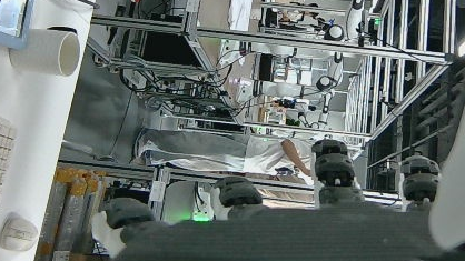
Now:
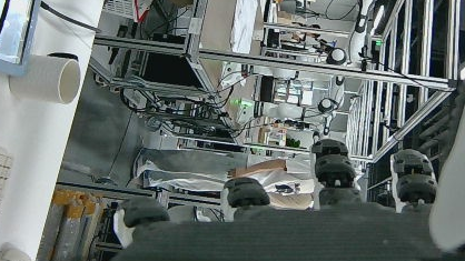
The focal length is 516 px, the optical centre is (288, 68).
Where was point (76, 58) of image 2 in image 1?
[75, 31]
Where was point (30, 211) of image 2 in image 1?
[34, 182]
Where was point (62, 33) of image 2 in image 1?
[61, 8]
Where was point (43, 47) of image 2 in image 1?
[42, 20]
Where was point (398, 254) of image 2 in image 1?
on the gripper
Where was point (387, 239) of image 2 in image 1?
on the gripper
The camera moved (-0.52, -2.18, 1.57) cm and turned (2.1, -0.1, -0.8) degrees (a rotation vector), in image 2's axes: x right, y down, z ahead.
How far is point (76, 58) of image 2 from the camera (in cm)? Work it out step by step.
In image 1: (75, 31)
Lens distortion: small
Corrected for the turn = (75, 31) rotated by (-2.1, 0.1, 0.8) degrees = (77, 47)
Parallax in y = 47 − 58 = -11 px
Pixels from centre = 47 − 68 = -21 px
Depth = (focal length × move down − pixels from centre × move ahead) / parallax = (516 × (-2.18) − (-21) × 1.57) / (-11) = (-1124.88 − (-32.97)) / (-11) = -1091.91 / (-11) = 99.3 cm
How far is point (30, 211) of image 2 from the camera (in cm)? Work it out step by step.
In image 1: (34, 182)
Lens distortion: small
Corrected for the turn = (34, 182) rotated by (-2.1, 0.1, 0.8) degrees = (31, 198)
Parallax in y = 198 − 211 = -13 px
Pixels from centre = 198 − 68 = 130 px
Depth = (focal length × move down − pixels from centre × move ahead) / parallax = (516 × (-2.18) − 130 × 1.57) / (-13) = (-1124.88 − 204.1) / (-13) = -1328.98 / (-13) = 102.2 cm
